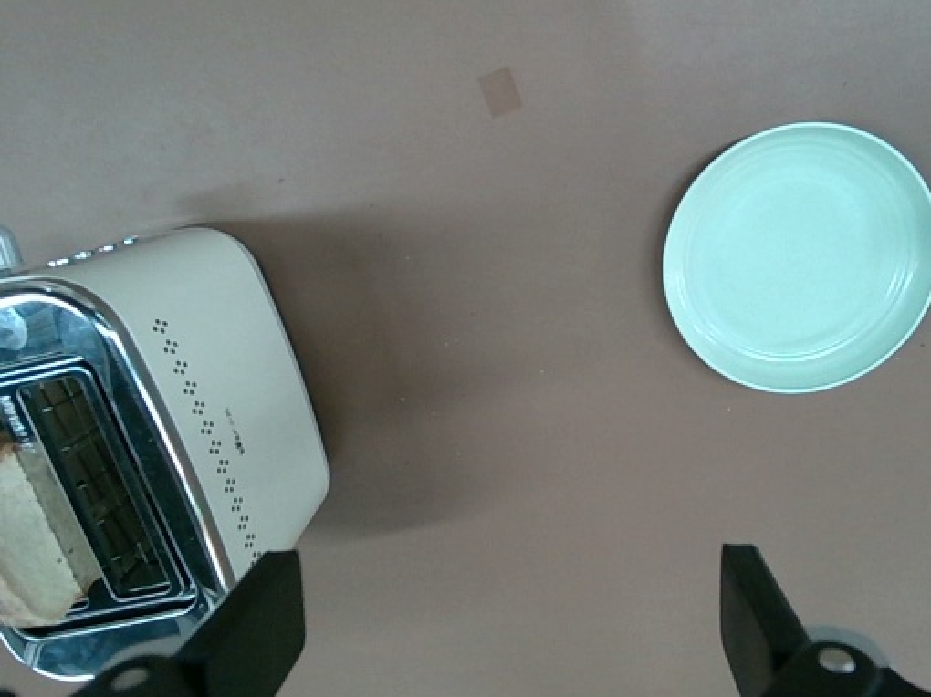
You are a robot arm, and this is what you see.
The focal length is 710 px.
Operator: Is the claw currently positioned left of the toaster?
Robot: Nope.
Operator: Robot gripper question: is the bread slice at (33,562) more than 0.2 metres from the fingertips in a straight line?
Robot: Yep.
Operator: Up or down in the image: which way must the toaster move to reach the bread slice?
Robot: Down.
